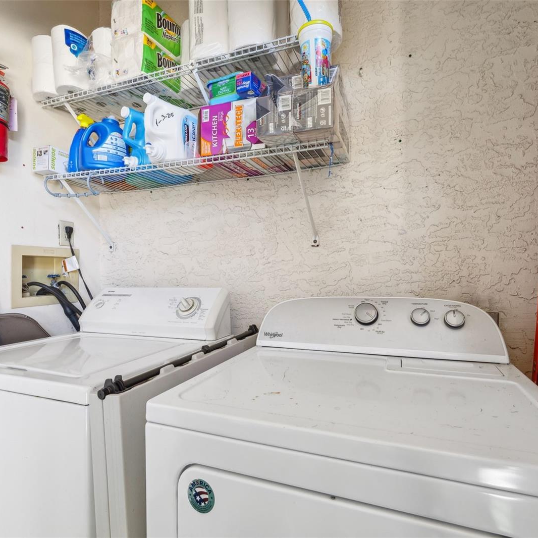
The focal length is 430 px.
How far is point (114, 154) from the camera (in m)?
1.391
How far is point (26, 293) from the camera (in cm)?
145.7
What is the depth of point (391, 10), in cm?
135.8
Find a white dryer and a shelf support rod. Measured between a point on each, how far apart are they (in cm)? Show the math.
White dryer: at (381, 434), depth ~ 67.4 cm
Shelf support rod: at (307, 200), depth ~ 133.8 cm
Offset in the image plane ~ 47.4 cm
Depth offset = 133.8 - 67.4 = 66.4 cm
Total distance = sqrt(offset in the image plane**2 + depth offset**2) = sqrt(47.4**2 + 66.4**2) = 81.6 cm
